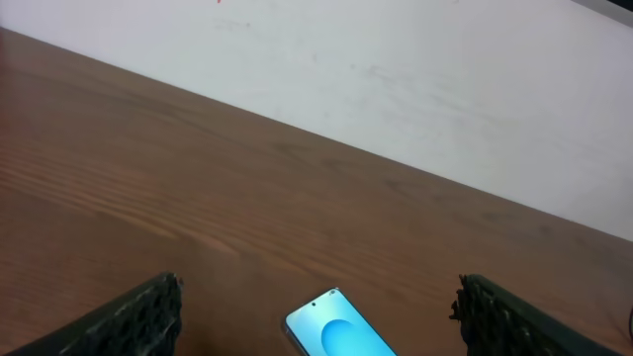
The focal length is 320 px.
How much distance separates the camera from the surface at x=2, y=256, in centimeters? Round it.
Approx. 24cm
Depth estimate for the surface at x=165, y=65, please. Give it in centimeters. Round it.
Approx. 56cm
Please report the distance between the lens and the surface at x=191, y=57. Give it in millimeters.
Approx. 555mm
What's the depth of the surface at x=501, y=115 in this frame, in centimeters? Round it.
Approx. 59cm
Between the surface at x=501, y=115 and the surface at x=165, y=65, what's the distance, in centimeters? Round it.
Approx. 62cm
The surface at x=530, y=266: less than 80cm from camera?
Yes
